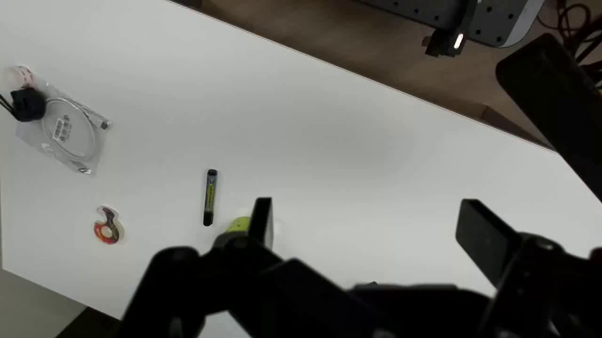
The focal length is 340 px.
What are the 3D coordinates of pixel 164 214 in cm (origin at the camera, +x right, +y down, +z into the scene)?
(-30.3, 9.6, 75.6)

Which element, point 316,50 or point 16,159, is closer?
point 16,159

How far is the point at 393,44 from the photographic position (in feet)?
4.384

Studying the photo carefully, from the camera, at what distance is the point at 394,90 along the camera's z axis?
0.574 m

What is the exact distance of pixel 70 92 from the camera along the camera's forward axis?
2.253 feet

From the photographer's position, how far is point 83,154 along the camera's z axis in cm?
73.5

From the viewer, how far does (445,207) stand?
63.3cm

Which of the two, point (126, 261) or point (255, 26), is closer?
point (126, 261)

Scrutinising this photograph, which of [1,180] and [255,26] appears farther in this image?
[255,26]

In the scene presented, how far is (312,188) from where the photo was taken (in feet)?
2.187

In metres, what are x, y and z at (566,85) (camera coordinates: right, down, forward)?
(0.163, -0.053, 0.214)

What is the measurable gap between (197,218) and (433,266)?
0.497m

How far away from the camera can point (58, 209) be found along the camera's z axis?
31.78 inches

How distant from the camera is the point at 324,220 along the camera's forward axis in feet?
2.260

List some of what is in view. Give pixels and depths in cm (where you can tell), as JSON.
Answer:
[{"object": "cup", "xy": [239, 225], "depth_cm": 68.9}, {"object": "tape roll", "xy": [108, 227], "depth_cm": 78.8}, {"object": "bagged cable", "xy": [70, 126]}]

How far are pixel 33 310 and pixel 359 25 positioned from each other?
148.6 centimetres

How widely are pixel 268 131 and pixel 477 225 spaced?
52.5 cm

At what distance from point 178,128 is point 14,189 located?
0.474m
